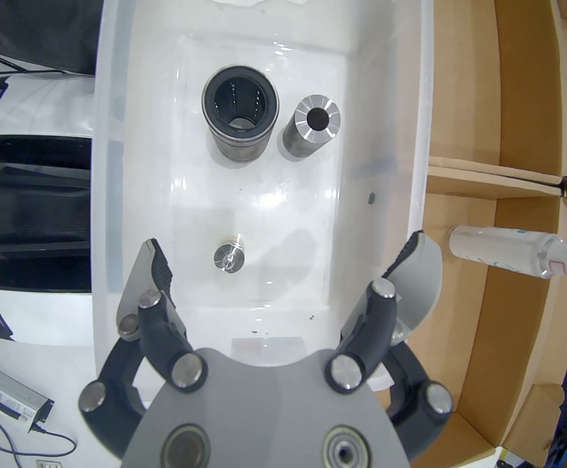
Prompt: What gripper opening do I need for the silver cylinder?
Response: Something like 37 mm.

Prompt: Guess how far the silver cylinder is from the lens.
Response: Maybe 174 mm.

Prompt: Need the silver cylinder's length.
Response: It's about 57 mm long.

Prompt: Camera-to-black sleeve range?
Response: I'd estimate 196 mm.

